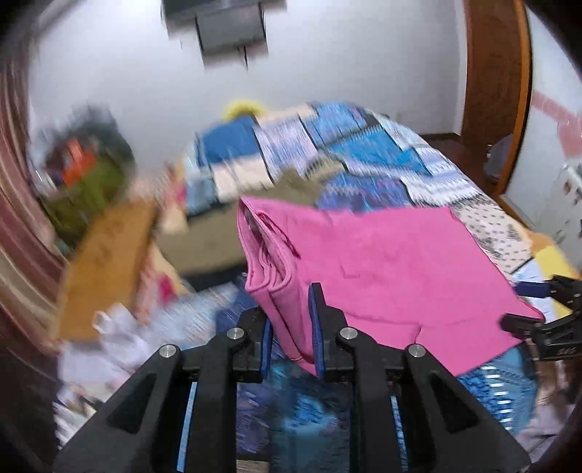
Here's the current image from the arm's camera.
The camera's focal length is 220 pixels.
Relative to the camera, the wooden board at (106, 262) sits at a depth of 47 cm.
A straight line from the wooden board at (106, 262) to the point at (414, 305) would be 70 cm long.
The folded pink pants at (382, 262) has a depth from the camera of 19 cm.
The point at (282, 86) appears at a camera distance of 126 cm.
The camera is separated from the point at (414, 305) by 16 cm.
